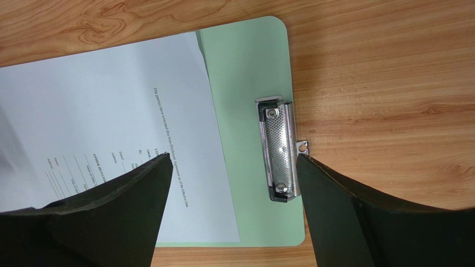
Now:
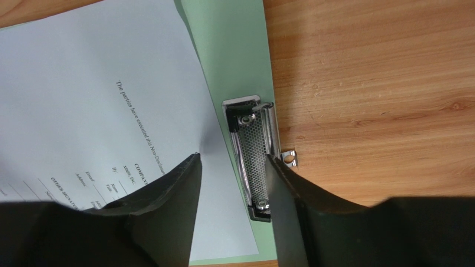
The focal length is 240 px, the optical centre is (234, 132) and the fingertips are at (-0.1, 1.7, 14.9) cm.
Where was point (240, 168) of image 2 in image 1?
[263, 151]
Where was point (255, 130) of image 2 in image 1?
[278, 122]
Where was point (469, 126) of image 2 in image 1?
[445, 127]
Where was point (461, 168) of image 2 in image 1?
[446, 165]
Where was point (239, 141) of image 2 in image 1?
[265, 129]
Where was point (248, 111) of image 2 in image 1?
[274, 106]
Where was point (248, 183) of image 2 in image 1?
[270, 166]
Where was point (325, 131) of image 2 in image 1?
[331, 127]
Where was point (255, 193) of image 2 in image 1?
[275, 177]
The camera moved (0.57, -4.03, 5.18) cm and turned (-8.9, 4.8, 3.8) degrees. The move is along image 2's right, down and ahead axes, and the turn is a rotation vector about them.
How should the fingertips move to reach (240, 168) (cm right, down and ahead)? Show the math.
Same point in image 1: (263, 151)
Lens distortion: small
Without the rotation = (263, 151) rotated by (8.9, -4.8, -3.8) degrees = (243, 112)
Shift in y = 112 − 168 = -56 px
Pixels from centre = 112 − 132 = -20 px
Depth = (focal length × move down − pixels from centre × move ahead) ÷ shift = (240 × (-4.03) − (-20) × 5.18) ÷ (-56) = (-967.2 − (-103.6)) ÷ (-56) = -863.6 ÷ (-56) = 15.4 cm
Right of the camera = (x − centre x) × depth ÷ focal length = (240 − 234) × 15.4 ÷ 240 = 0.4 cm
Down from the camera = (y − centre y) × depth ÷ focal length = (168 − 132) × 15.4 ÷ 240 = 2.3 cm
Offset = (right, down, depth) − fingertips = (0.4, 2.3, 15.4) − (-0.1, 1.7, 14.9) = (0.5, 0.6, 0.5) cm
Between the fingers? yes
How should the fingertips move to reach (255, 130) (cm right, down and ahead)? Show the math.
Same point in image 1: (278, 122)
Lens distortion: small
Without the rotation = (278, 122) rotated by (8.9, -4.8, -3.8) degrees = (256, 82)
Shift in y = 82 − 130 = -48 px
Pixels from centre = 82 − 132 = -50 px
Depth = (focal length × move down − pixels from centre × move ahead) ÷ shift = (240 × (-4.03) − (-50) × 5.18) ÷ (-48) = (-967.2 − (-259)) ÷ (-48) = -708.2 ÷ (-48) = 14.8 cm
Right of the camera = (x − centre x) × depth ÷ focal length = (255 − 234) × 14.8 ÷ 240 = 1.3 cm
Down from the camera = (y − centre y) × depth ÷ focal length = (130 − 132) × 14.8 ÷ 240 = -0.1 cm
Offset = (right, down, depth) − fingertips = (1.3, -0.1, 14.8) − (-0.1, 1.7, 14.9) = (1.4, -1.8, -0.1) cm
Between the fingers? maybe
